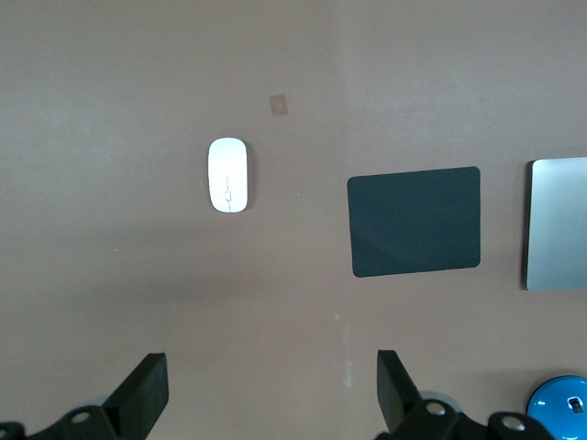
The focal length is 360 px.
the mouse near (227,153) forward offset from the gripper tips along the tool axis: 37.9 centimetres
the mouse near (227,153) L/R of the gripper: Left
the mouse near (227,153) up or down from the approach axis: Up
